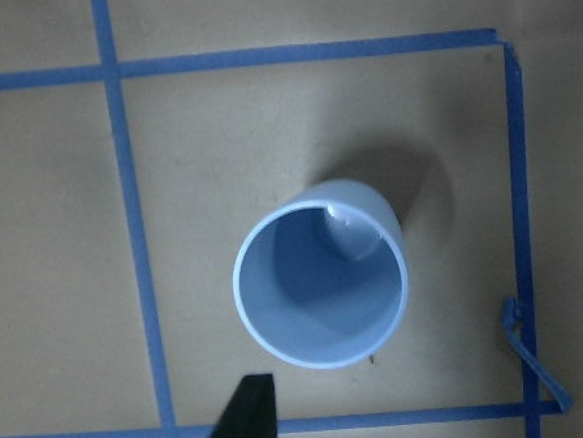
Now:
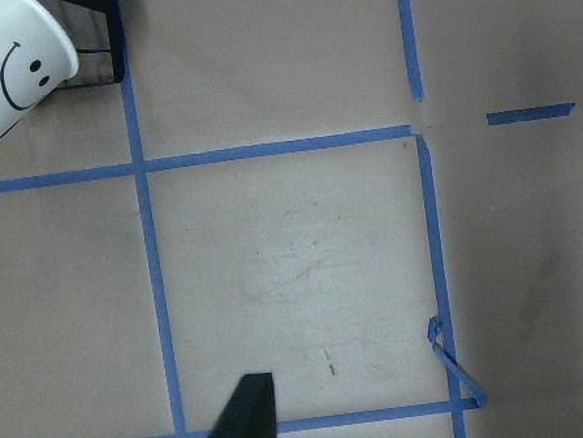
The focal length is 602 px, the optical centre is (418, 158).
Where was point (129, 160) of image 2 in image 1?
[96, 61]
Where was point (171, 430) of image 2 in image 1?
[156, 423]
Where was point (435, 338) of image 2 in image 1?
[511, 323]
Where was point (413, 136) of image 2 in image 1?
[499, 45]
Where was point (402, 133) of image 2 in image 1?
[485, 40]
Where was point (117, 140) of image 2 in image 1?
[79, 31]
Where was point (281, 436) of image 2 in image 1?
[298, 437]
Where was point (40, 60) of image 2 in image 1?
out of view
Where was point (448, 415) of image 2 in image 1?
[520, 419]
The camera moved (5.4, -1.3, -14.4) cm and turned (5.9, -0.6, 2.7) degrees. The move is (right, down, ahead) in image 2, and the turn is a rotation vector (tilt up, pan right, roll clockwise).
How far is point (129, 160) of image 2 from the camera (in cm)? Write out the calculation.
In image 1: (96, 61)
Lens distortion: small
With the camera's turn undone = (96, 61) rotated by (-5.9, 0.6, -2.7) degrees = (104, 139)
Shift in x = 104 - 129 = -25 px
Pixels from centre = 104 - 418 = -314 px
Depth = (focal length · move right - pixels from centre · move ahead) / shift = (602 · 5.4 - (-314) · (-14.4)) / (-25) = (3250.8 - 4521.6) / (-25) = -1270.8 / (-25) = 50.8 cm
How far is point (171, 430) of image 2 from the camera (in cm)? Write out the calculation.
In image 1: (156, 423)
Lens distortion: small
With the camera's turn undone = (156, 423) rotated by (-5.9, 0.6, -2.7) degrees = (164, 512)
Shift in y = 512 - 430 = 82 px
Pixels from centre = 512 - 158 = 354 px
Depth = (focal length · move down - pixels from centre · move ahead) / shift = (602 · (-1.3) - 354 · (-14.4)) / 82 = (-782.6 - (-5097.6)) / 82 = 4315 / 82 = 52.6 cm
